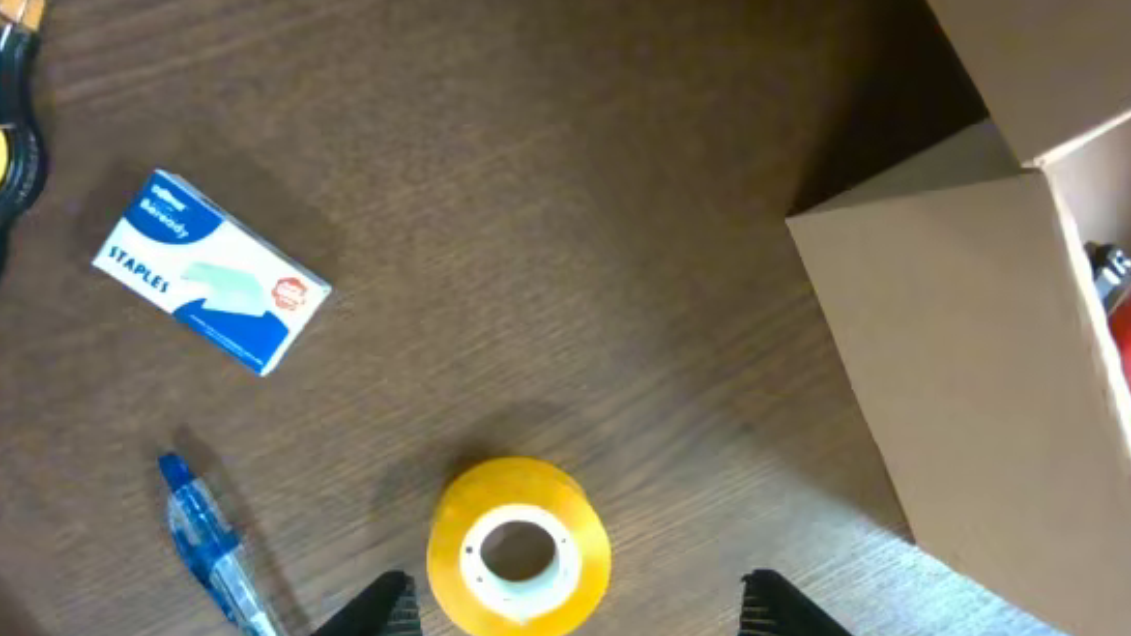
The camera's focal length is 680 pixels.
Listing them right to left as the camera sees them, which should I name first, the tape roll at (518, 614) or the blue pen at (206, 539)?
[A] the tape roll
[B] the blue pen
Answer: A
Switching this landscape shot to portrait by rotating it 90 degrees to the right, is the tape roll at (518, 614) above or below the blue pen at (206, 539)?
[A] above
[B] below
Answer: B
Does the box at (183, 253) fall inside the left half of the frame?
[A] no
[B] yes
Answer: B
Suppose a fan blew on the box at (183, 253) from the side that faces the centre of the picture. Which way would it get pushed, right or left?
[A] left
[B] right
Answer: A
